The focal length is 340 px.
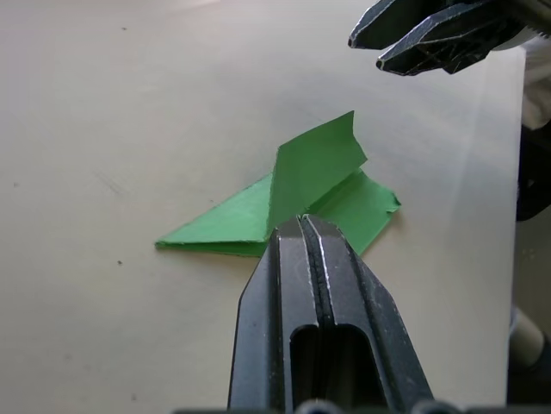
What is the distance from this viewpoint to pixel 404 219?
0.21 m

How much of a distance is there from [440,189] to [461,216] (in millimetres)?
25

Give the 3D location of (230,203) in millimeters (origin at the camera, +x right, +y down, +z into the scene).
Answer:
(-23, -1, 176)

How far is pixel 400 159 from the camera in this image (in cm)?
24.9

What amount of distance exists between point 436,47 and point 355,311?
154mm

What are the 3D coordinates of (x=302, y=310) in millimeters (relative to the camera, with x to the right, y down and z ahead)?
(5, 19, 61)

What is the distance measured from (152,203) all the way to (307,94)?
6.37 inches

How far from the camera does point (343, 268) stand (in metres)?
0.07

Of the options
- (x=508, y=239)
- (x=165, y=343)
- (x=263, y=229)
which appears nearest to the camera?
(x=165, y=343)

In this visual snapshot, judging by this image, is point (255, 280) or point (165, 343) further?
point (165, 343)

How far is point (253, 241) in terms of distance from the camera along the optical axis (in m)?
0.16

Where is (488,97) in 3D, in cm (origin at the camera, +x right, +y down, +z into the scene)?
(24.2, -12.3, 38.2)

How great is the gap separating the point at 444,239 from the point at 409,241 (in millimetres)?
29

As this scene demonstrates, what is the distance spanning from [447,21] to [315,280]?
0.15 metres

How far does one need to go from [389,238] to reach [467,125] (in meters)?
0.20

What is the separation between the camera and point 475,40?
170mm

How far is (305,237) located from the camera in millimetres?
78

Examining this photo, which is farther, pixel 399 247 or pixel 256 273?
pixel 399 247

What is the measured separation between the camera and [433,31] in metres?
0.16

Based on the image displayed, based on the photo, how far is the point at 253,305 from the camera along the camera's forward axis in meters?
0.07

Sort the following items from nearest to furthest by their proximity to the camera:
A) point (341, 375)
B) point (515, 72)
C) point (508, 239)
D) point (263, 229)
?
1. point (341, 375)
2. point (263, 229)
3. point (508, 239)
4. point (515, 72)

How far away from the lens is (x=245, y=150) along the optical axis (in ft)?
0.68

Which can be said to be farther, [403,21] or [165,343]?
[403,21]
